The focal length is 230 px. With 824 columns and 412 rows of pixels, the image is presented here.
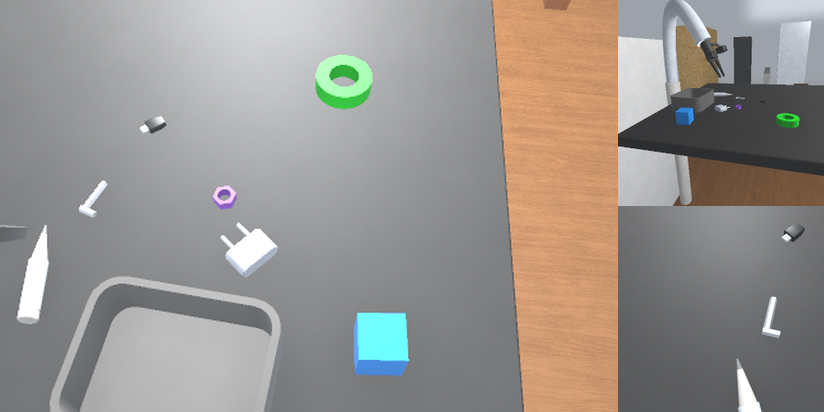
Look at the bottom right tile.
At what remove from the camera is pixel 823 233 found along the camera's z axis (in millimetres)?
244

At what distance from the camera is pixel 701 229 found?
26.0 centimetres

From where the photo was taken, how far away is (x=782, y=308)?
21.0 cm

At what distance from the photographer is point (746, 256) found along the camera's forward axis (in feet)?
0.78

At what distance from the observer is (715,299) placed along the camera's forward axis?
0.723 feet

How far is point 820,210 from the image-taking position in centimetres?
25.9

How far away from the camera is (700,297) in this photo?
8.76 inches

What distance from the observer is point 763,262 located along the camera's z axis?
0.769 feet

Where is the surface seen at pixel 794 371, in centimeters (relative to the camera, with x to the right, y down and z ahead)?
(6.2, 5.3, 18.3)

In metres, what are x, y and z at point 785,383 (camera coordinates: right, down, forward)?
(0.054, 0.062, 0.179)

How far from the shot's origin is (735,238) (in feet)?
0.82
